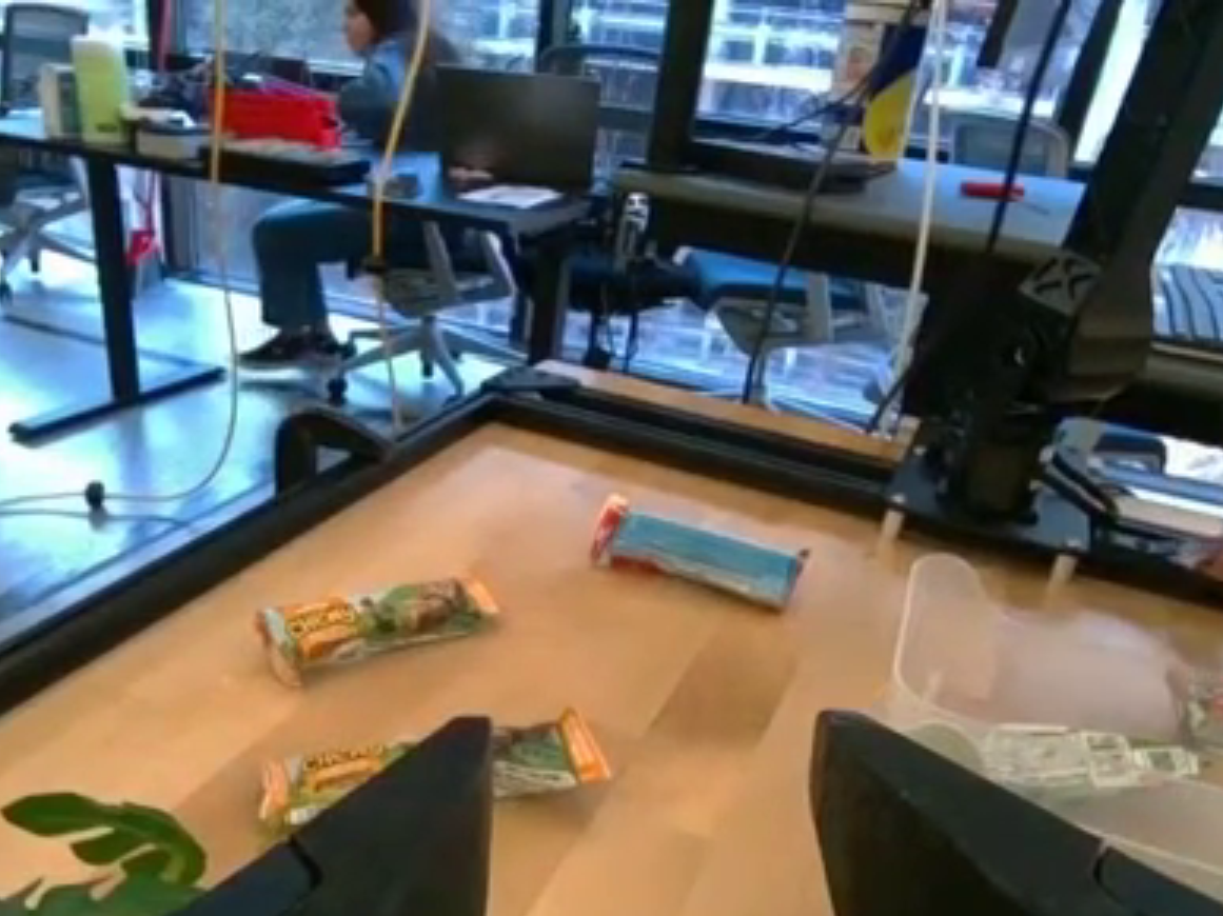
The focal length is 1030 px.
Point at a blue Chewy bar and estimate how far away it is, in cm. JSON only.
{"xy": [649, 541], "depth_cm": 59.2}
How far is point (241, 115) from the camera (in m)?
2.271
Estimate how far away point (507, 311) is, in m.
3.427
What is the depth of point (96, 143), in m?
2.345
